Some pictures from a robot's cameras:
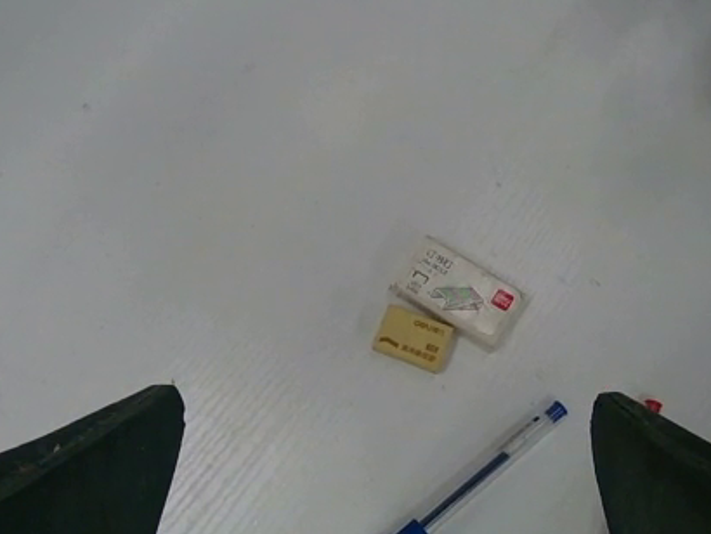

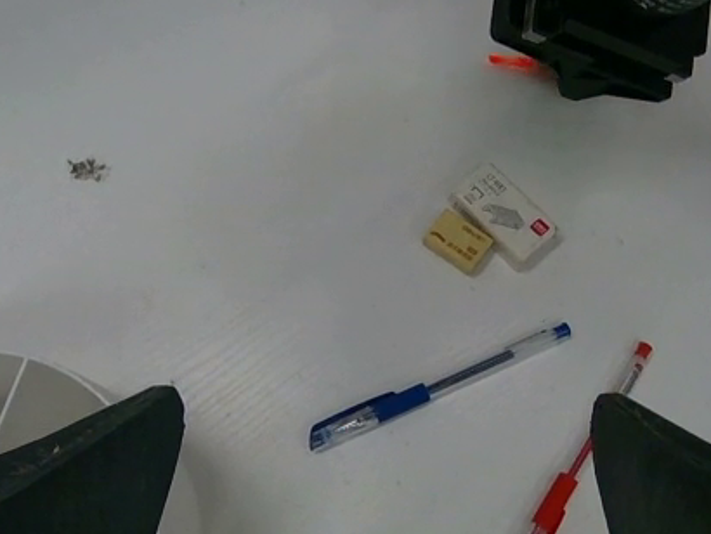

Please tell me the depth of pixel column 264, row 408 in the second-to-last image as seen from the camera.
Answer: About 31.0 centimetres.
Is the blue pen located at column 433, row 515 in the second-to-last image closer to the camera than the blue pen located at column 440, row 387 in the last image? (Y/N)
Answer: Y.
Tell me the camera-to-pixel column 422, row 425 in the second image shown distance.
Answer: About 33.9 centimetres.
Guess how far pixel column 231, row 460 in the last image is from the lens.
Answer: About 33.6 centimetres.
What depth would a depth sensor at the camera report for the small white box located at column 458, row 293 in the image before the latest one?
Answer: About 30.6 centimetres.
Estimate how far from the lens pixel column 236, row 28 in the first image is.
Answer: About 36.7 centimetres.
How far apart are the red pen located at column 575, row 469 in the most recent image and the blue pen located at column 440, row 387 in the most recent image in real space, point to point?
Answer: About 7.8 centimetres.
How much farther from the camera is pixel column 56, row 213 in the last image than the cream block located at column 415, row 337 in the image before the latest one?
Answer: 8.1 centimetres.
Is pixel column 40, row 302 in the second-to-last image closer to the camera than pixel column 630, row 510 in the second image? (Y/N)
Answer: N.
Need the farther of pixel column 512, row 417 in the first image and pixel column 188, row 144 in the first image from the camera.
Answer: Pixel column 188, row 144 in the first image.
